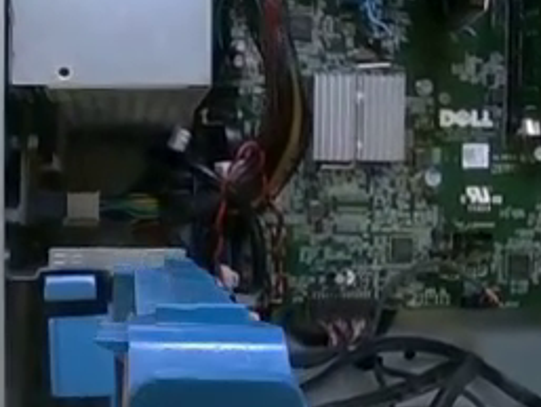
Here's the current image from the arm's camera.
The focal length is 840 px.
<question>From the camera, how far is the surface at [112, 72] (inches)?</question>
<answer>10.1in</answer>
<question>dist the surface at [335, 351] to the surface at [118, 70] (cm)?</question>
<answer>20.5cm</answer>
